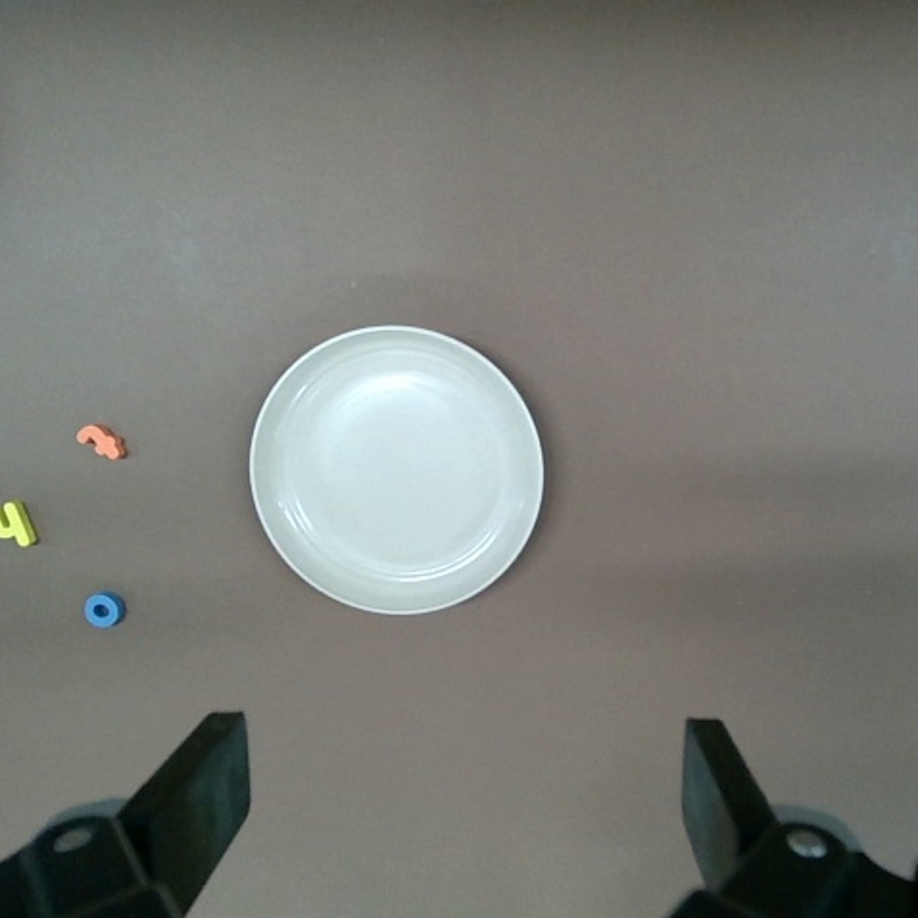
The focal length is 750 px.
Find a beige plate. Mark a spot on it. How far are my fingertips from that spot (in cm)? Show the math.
Where the fingertips would meet: at (472, 734), depth ≈ 16.4 cm
Beige plate: at (396, 471), depth ≈ 52.4 cm
Forward = object depth - fingertip depth = 52.4 - 16.4 = 36.0 cm
Right of the fingertips ≈ -7.7 cm
Down from the fingertips ≈ -5.4 cm
Straight-line distance = √(forward² + right² + down²) = √(36.0² + (-7.7)² + (-5.4)²) = 37.2 cm
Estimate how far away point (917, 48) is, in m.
0.48
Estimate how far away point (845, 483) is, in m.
0.53
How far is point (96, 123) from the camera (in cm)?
49.0
